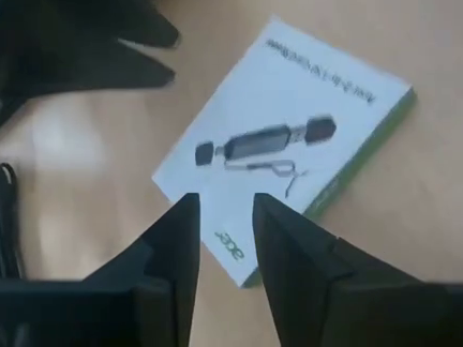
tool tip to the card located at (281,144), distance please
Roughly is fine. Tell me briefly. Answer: roughly 68 millimeters
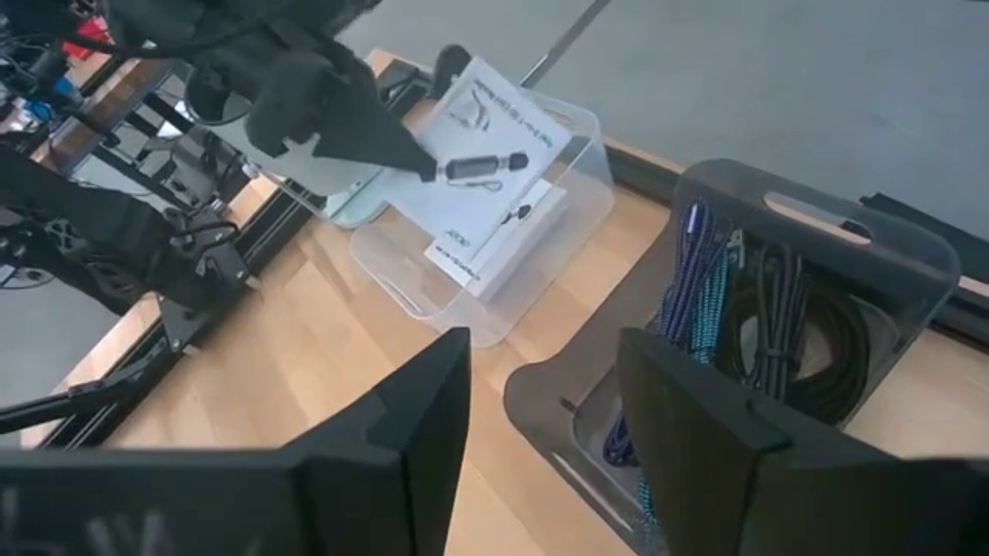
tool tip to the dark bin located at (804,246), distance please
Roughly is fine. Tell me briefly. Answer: roughly 242 millimeters
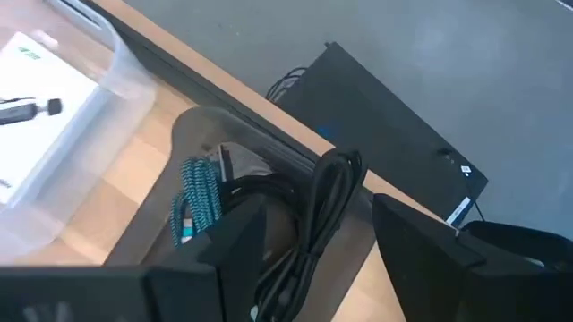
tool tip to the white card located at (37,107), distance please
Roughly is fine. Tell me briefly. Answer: roughly 242 millimeters
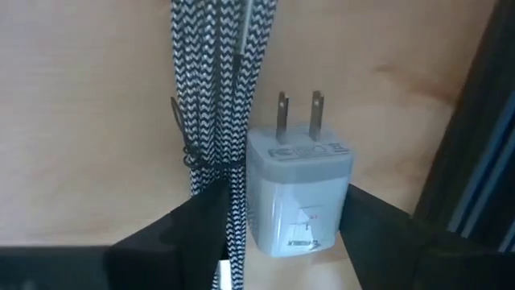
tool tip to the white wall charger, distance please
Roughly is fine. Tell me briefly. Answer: roughly 30 millimeters
